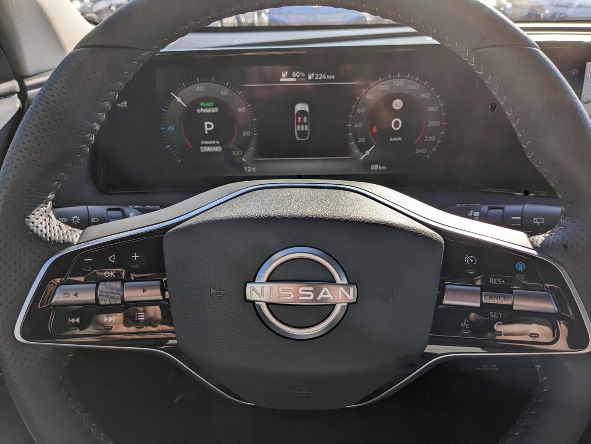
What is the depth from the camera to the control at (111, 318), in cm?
28.7
